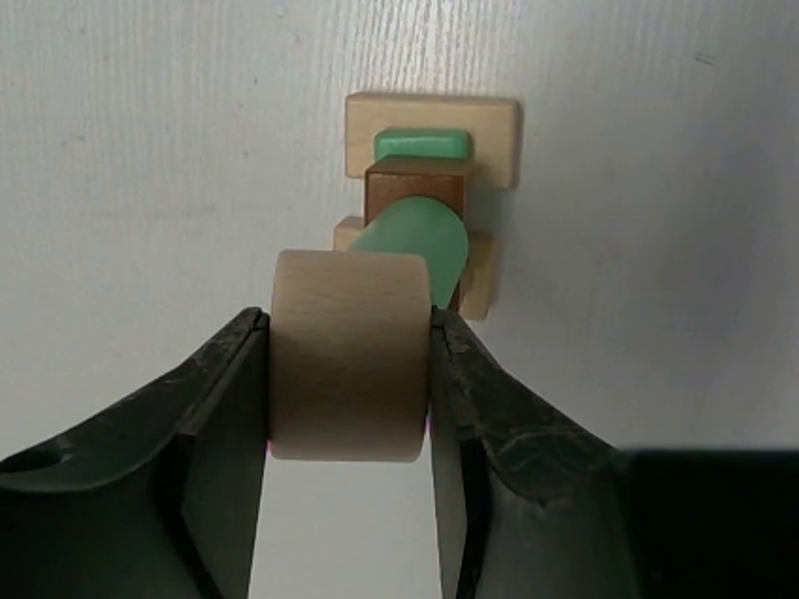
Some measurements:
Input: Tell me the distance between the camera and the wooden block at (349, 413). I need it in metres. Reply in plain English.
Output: That's 0.135 m.
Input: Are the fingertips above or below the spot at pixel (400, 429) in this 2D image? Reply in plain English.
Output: The fingertips appear above the spot at pixel (400, 429) in the 2D image.
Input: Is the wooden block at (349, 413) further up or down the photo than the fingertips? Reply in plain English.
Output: In the photo, the wooden block at (349, 413) appears further down.
